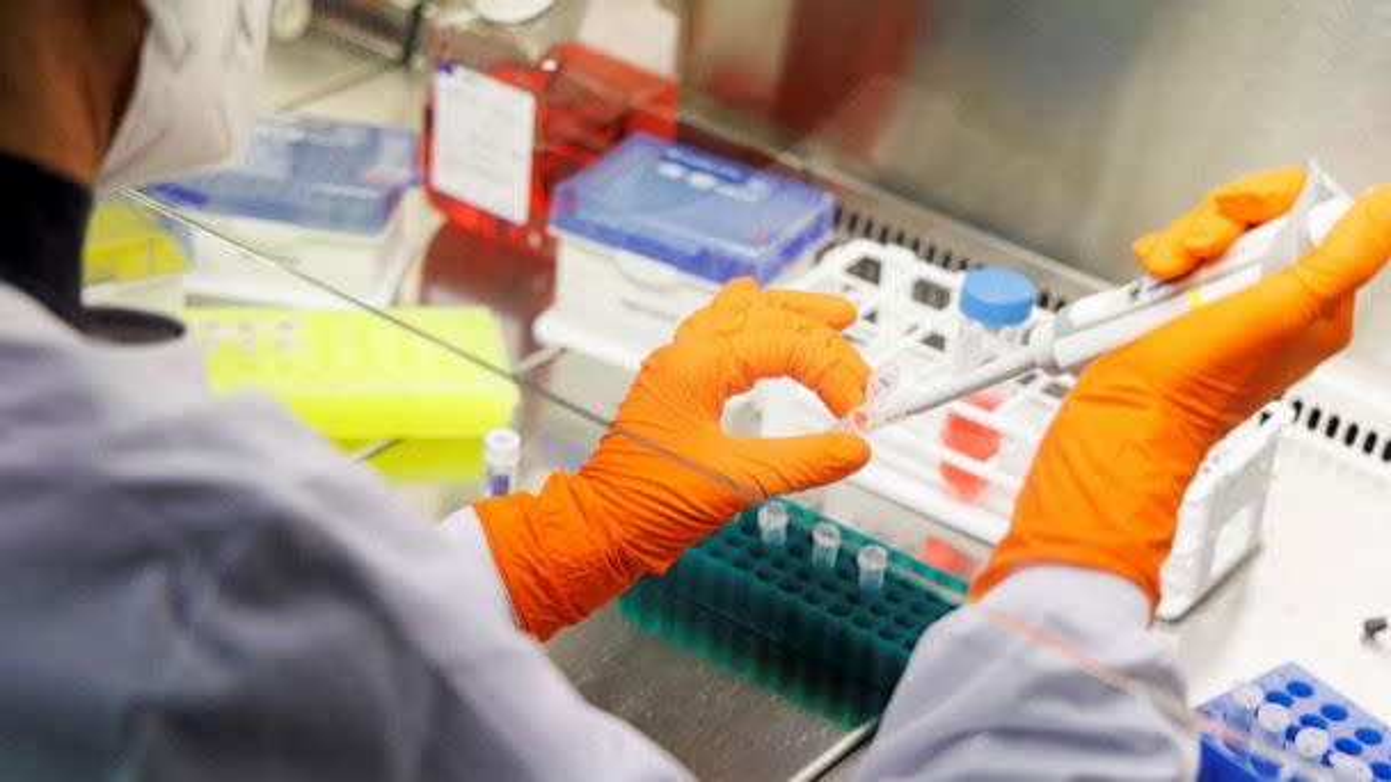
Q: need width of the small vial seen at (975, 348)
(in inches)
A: 1.0 in.
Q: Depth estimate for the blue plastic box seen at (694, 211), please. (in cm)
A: 134.9 cm.
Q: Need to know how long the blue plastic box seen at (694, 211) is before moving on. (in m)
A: 0.143 m.
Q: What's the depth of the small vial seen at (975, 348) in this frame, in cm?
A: 111.4 cm.
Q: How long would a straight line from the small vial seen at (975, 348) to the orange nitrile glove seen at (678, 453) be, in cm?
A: 17.8 cm.
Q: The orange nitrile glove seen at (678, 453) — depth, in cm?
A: 99.6 cm.
